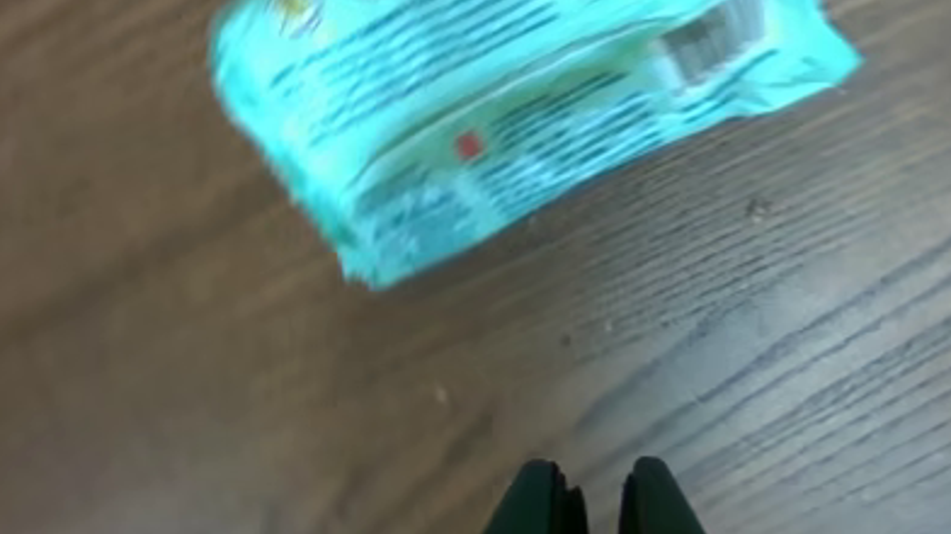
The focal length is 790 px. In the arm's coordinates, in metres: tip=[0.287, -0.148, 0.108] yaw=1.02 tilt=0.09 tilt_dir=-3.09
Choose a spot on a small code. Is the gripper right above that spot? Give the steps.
Small code: pixel (707, 42)
Spot straight below the gripper: (593, 185)
Gap right in the image ≈ 0.023 m
Gap up in the image ≈ 0.040 m
Image right, in the arm's axes = (cos(yaw), sin(yaw)) = (cos(1.02), sin(1.02)) = (0.523, 0.852)
Image up, in the arm's axes = (-sin(yaw), cos(yaw)) = (-0.852, 0.523)
Move = gap right * image right + gap up * image up = 0.023 * (0.523, 0.852) + 0.040 * (-0.852, 0.523) = (-0.022, 0.041) m
New position = tip + move = (0.287, -0.148) + (-0.022, 0.041) = (0.265, -0.107) m
Length of the move = sqrt((-0.022)^2 + 0.041^2) = 0.047 m
Lined up (within 0.02 m)? 0.047 >= 0.02, so no
